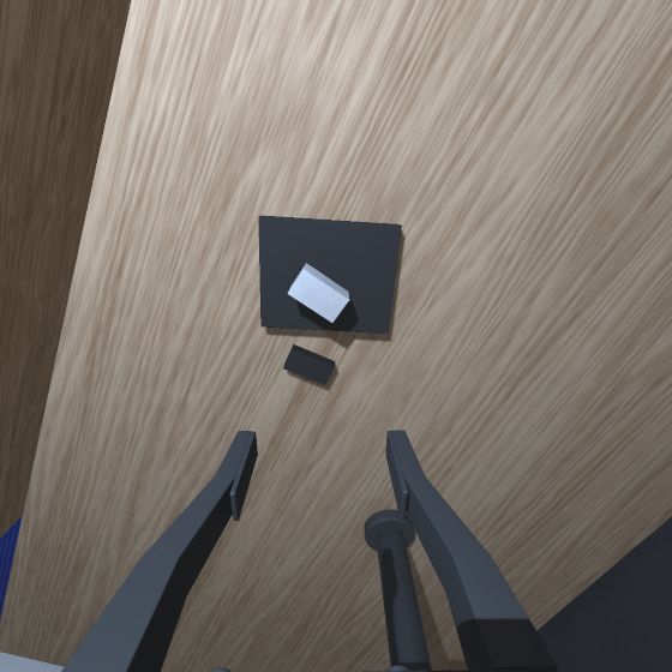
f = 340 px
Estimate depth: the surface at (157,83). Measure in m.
0.376 meters.

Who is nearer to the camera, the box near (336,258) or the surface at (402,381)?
The box near (336,258).

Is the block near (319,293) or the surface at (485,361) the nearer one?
The block near (319,293).

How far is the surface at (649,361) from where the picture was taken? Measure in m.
0.508 meters.

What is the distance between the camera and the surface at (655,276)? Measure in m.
0.460 meters.

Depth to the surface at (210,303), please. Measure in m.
0.470 meters.

